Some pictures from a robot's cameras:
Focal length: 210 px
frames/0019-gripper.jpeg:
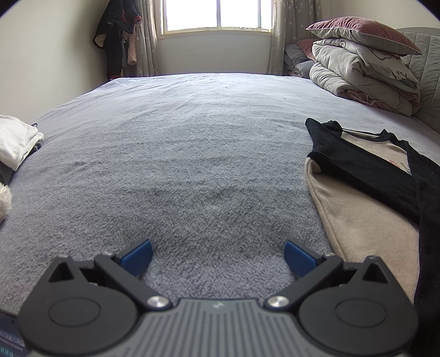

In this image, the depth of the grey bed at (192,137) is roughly 0.299 meters.
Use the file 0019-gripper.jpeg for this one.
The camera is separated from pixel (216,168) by 0.227 meters.
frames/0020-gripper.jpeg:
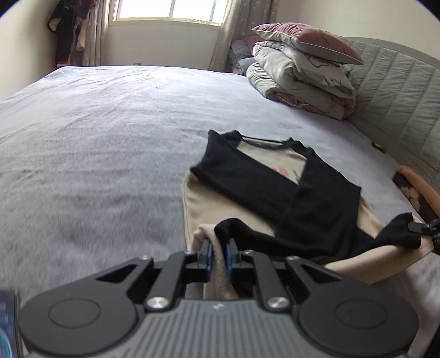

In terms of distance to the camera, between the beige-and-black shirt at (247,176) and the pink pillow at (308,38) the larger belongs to the pink pillow.
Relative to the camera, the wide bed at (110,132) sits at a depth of 0.390 meters.
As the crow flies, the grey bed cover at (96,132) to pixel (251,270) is 0.441 meters.
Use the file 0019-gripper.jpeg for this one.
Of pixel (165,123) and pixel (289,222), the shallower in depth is pixel (289,222).
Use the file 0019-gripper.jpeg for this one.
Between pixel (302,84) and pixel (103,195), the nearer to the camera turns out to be pixel (103,195).
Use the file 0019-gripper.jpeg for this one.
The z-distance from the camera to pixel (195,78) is 1.007 meters.
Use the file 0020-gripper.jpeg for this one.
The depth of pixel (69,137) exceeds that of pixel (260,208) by 0.070 meters.
